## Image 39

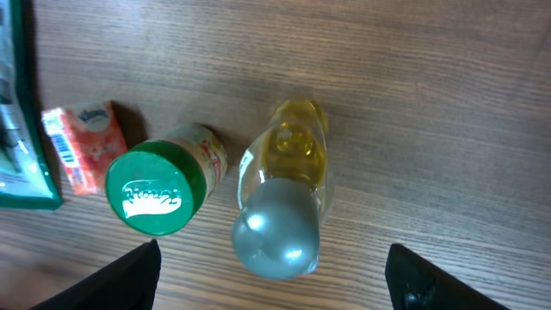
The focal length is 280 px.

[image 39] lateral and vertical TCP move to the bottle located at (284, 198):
0.4 cm right, then 1.6 cm up
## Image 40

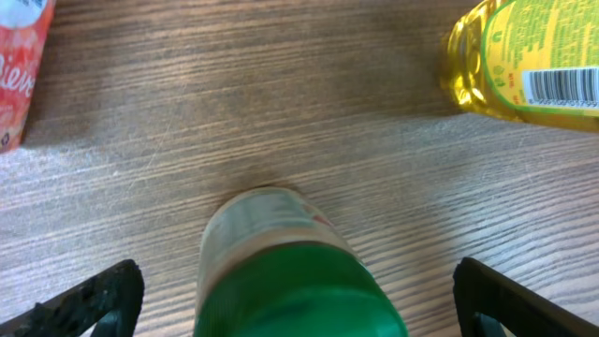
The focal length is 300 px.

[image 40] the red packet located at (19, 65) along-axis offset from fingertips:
3.6 cm
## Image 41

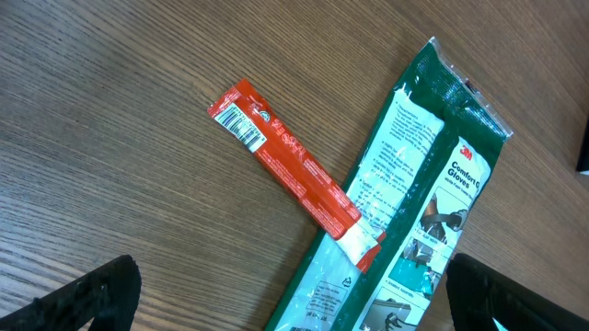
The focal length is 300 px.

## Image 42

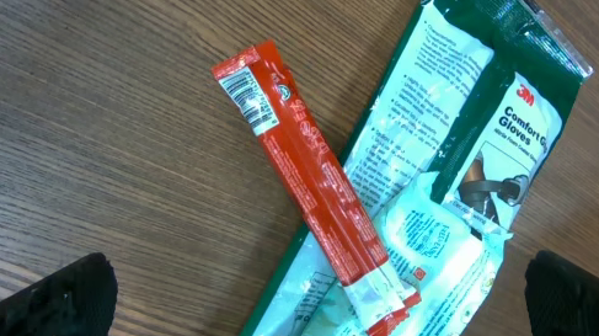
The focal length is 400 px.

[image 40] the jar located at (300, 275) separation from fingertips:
1.2 cm
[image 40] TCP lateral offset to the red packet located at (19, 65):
9.4 cm left
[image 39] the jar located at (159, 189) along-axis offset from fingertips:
8.8 cm
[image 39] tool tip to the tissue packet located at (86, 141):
20.8 cm
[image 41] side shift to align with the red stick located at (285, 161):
0.6 cm left
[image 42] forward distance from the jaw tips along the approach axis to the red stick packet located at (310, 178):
9.2 cm
